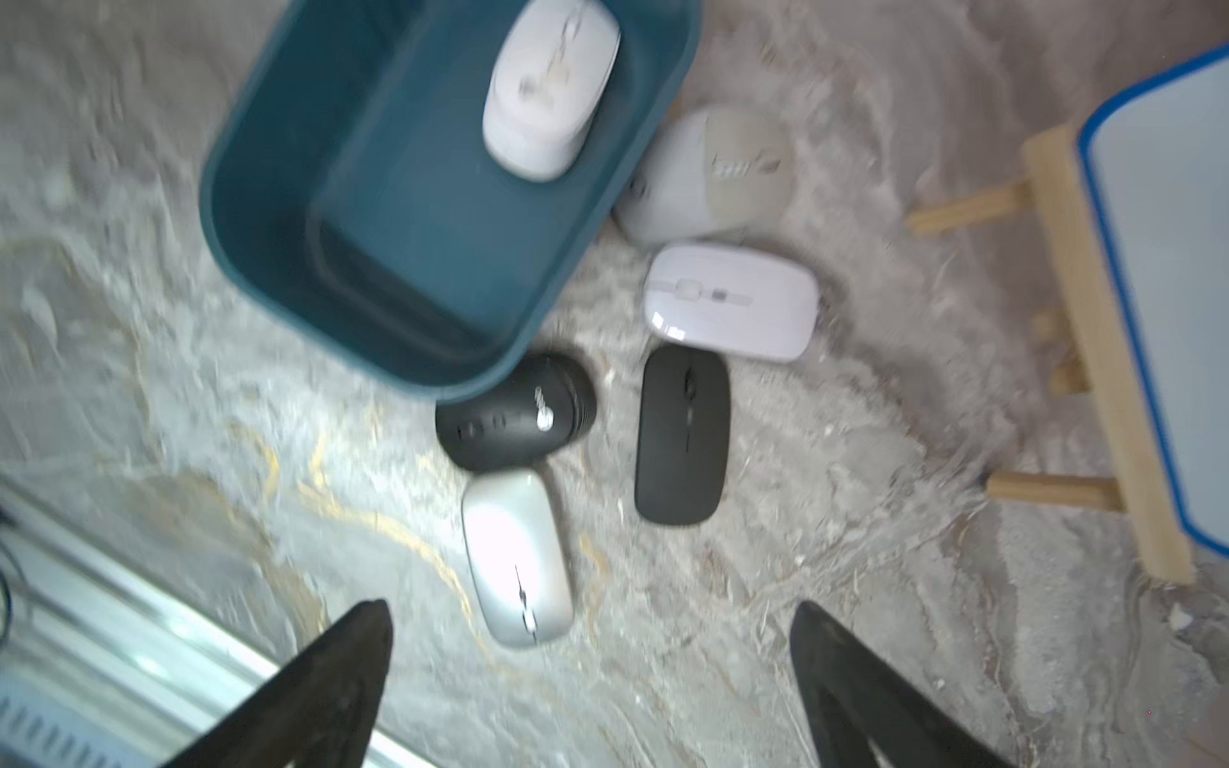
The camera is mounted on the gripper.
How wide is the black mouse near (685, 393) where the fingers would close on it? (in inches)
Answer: 2.2 in
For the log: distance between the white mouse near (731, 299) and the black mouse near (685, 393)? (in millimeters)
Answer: 60 mm
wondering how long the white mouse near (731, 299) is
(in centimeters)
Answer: 11.1 cm
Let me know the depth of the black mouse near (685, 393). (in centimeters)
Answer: 26.5 cm
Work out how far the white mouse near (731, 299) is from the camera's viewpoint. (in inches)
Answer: 10.2 in
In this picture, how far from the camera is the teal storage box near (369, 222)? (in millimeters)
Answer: 259 mm
